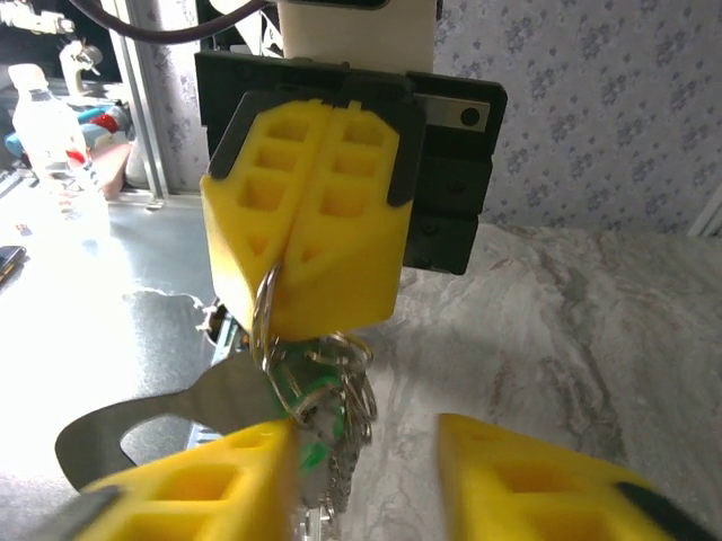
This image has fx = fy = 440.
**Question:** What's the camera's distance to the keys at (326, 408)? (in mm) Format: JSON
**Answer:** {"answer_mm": 108}

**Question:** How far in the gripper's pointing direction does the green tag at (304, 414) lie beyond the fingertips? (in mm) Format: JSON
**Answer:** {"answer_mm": 11}

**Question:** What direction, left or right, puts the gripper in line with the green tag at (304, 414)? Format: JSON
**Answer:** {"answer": "left"}

